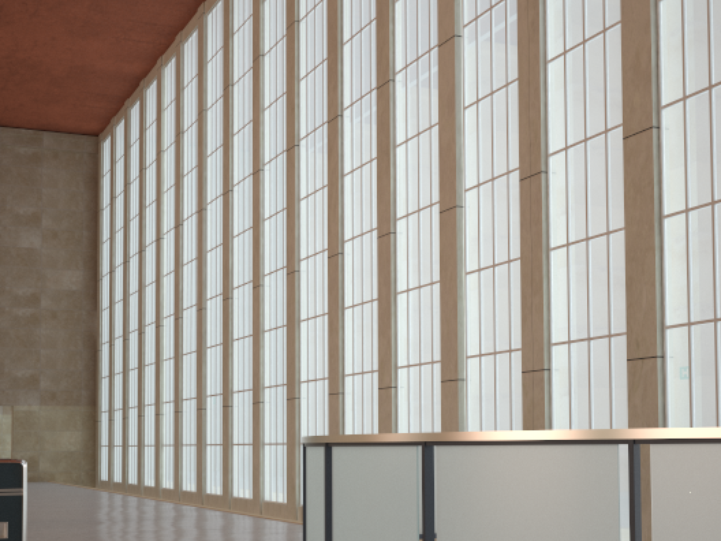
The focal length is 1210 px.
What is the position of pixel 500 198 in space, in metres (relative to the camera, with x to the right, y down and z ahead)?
(2.67, -1.36, 23.06)

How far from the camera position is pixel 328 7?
105 feet

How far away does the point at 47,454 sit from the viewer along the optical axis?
59.9 m

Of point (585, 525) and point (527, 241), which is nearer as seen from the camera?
point (585, 525)

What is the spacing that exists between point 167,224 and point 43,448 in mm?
17297

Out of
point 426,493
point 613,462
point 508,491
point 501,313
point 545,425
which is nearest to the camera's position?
point 613,462

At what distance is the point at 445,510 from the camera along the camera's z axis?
425 inches

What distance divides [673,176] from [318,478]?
7.66m

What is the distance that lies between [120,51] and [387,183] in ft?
81.7

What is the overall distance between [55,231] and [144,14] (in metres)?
19.1

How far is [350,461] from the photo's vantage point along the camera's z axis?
12.6 m

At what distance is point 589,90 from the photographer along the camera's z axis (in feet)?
66.8

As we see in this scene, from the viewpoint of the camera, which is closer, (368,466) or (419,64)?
(368,466)

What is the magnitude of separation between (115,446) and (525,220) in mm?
38822

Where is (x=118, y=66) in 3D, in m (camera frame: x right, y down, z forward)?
(-9.93, -8.34, 51.58)

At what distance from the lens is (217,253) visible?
137ft

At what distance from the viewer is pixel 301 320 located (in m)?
33.3

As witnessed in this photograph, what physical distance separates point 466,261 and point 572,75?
4.83 m

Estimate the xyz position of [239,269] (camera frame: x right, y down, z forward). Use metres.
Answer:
(-3.84, 0.00, 39.12)

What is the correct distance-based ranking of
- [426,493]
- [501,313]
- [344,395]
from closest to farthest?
1. [426,493]
2. [501,313]
3. [344,395]

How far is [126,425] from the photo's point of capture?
54115mm

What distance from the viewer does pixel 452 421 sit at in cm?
2410

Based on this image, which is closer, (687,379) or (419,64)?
(687,379)
